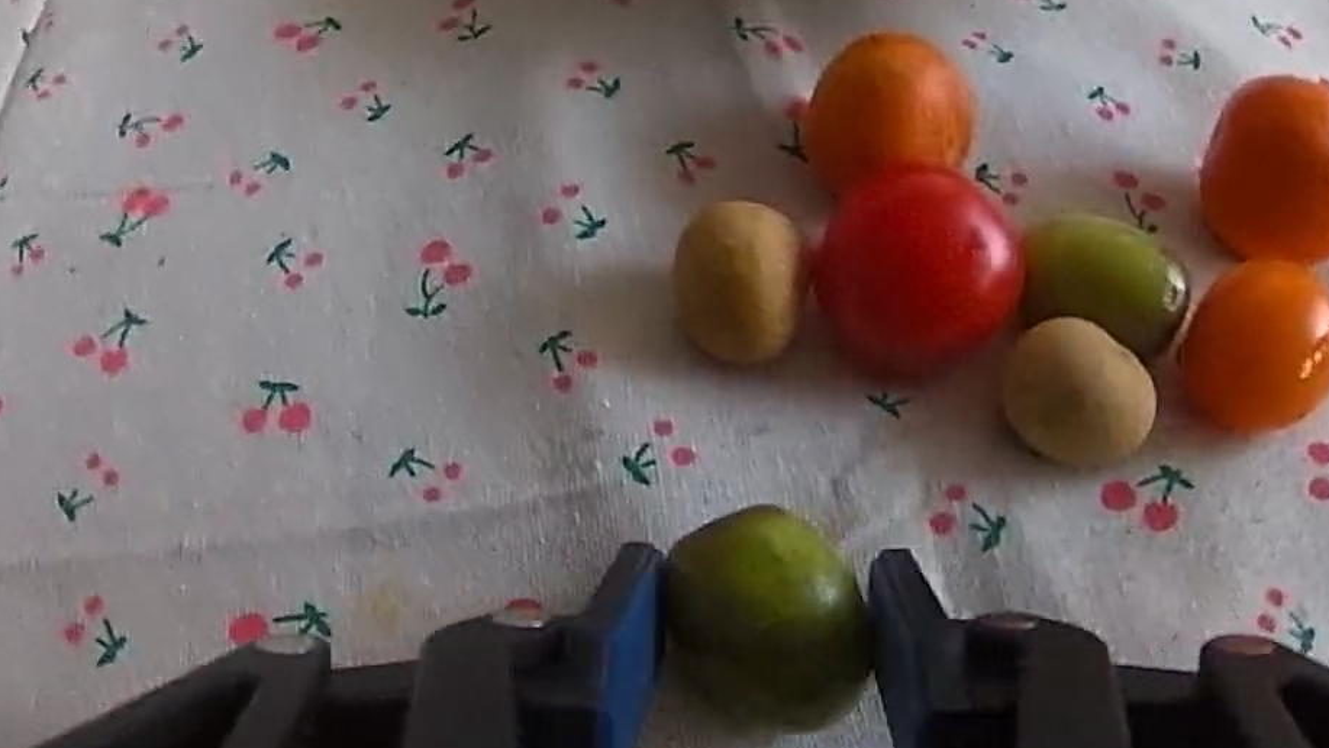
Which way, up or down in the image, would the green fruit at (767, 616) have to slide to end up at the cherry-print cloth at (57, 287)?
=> up
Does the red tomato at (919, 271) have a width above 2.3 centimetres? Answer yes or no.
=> Yes
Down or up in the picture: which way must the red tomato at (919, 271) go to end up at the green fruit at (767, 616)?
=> down
